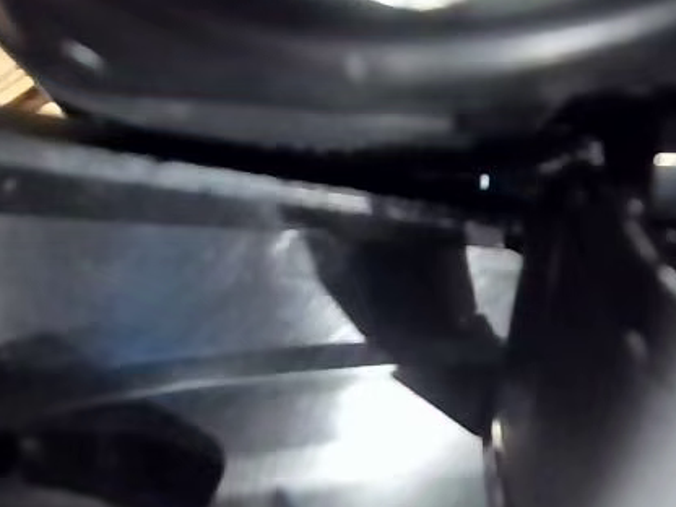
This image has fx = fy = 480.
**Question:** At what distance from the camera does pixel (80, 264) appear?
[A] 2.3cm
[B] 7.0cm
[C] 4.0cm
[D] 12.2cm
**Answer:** [B] 7.0cm

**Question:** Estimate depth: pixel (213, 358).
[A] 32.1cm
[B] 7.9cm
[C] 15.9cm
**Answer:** [B] 7.9cm

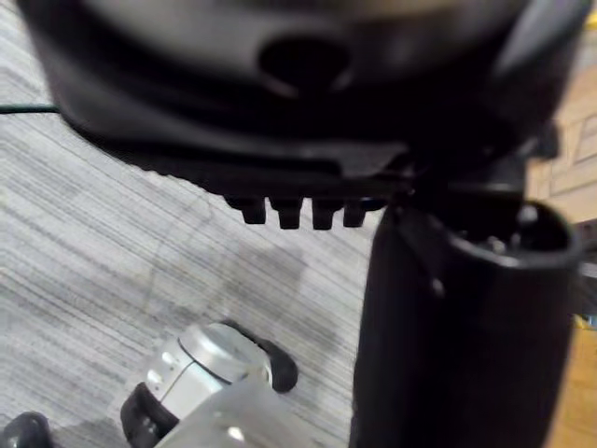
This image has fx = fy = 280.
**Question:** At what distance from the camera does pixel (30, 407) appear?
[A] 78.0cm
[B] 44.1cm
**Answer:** [B] 44.1cm

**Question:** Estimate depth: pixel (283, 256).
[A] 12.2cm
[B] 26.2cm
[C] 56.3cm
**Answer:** [C] 56.3cm

